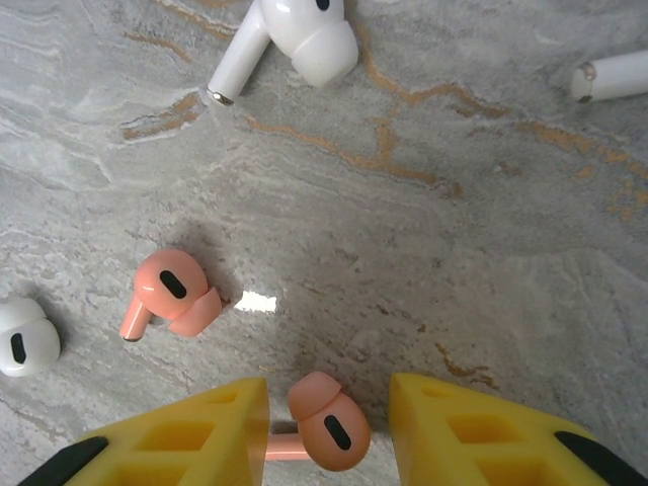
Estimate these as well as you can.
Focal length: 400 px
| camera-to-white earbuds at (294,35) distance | 6.8 centimeters. |
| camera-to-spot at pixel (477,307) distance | 8.3 centimeters. |
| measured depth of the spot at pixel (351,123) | 8.1 centimeters. |
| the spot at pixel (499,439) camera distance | 7.0 centimeters. |
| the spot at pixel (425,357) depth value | 8.9 centimeters. |
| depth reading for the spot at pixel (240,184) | 9.1 centimeters. |
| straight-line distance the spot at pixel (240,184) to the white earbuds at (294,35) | 3.5 centimeters. |
